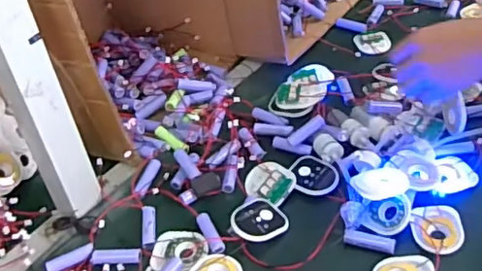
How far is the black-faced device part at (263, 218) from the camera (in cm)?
58.1
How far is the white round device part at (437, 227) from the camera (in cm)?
55.0
